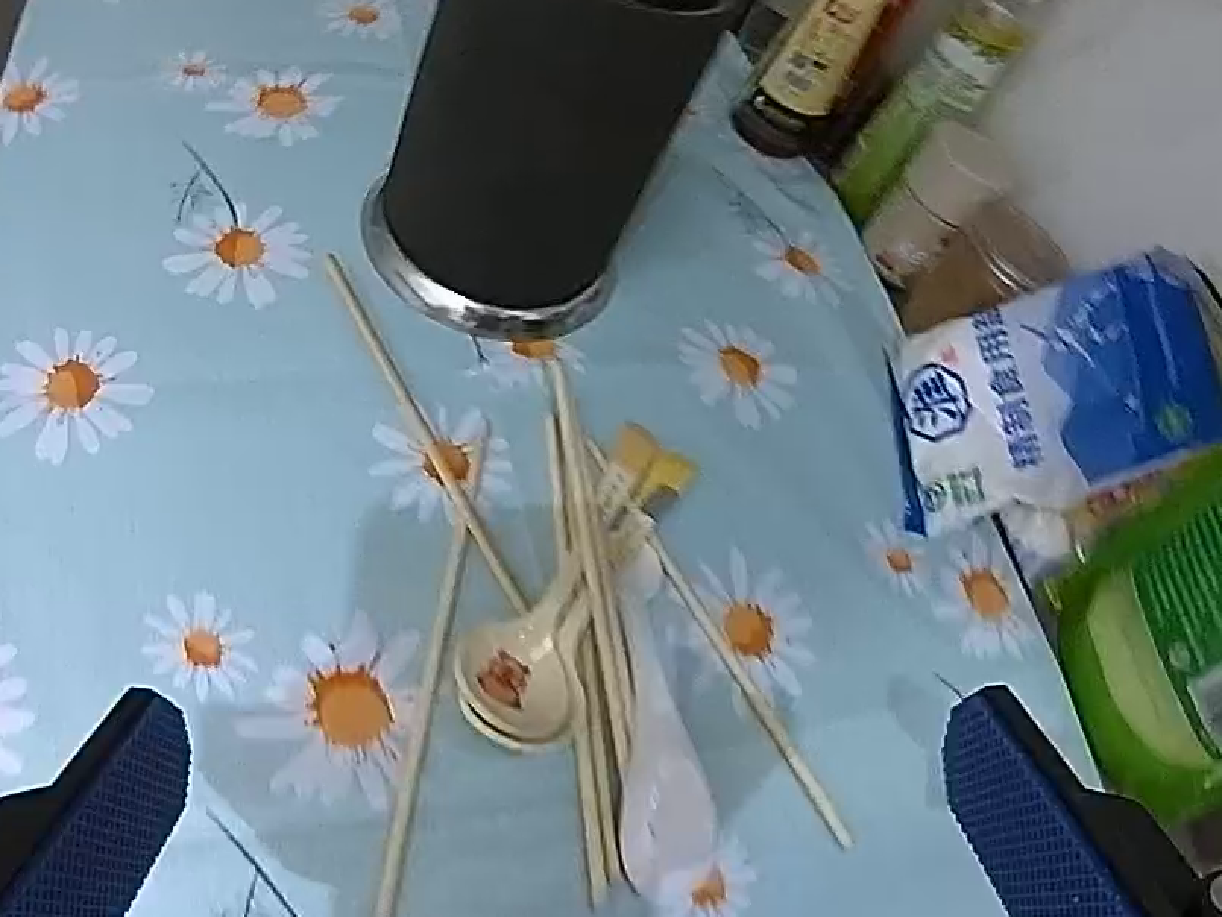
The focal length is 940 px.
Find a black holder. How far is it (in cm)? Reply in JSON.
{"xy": [583, 15], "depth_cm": 28.3}
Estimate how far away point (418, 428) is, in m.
0.362
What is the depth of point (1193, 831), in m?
0.367
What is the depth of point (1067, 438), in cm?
40.4
